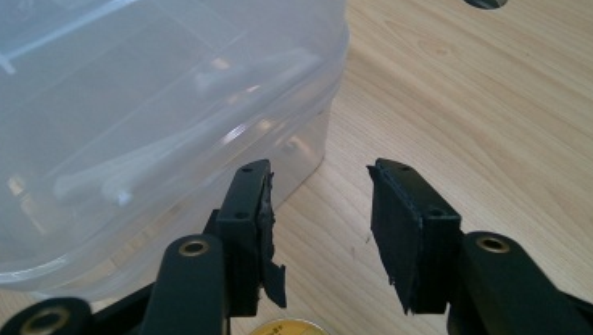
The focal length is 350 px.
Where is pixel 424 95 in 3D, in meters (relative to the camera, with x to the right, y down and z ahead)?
(0.109, -0.061, 0.298)

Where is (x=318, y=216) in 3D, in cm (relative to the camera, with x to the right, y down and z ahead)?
(1.6, 3.5, 25.2)

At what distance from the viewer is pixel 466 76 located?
1.007ft

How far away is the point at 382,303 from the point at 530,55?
0.264m

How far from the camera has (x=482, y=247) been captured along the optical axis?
0.067 meters

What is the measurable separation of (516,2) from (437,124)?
18.0 cm

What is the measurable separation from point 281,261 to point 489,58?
25.8 centimetres

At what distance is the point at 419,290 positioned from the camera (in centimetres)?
7.5

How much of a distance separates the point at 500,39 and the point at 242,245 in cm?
35.1

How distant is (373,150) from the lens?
0.903 ft

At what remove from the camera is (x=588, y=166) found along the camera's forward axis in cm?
26.7

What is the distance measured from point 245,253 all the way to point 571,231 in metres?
0.266

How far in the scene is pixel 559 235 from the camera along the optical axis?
24.4 centimetres

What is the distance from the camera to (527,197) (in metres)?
0.257

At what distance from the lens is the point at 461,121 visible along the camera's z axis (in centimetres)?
28.6

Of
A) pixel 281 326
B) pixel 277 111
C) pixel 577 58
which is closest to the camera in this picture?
pixel 277 111

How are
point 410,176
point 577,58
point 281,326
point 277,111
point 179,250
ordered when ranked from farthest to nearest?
point 577,58
point 281,326
point 277,111
point 410,176
point 179,250

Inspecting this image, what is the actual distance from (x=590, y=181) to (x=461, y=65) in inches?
5.31

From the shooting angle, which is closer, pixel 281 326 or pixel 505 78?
pixel 281 326

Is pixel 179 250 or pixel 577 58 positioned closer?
pixel 179 250

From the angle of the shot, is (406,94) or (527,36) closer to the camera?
(406,94)

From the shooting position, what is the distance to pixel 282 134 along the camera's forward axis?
0.586 feet

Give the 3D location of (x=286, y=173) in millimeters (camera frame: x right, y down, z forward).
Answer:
(-7, 4, 240)
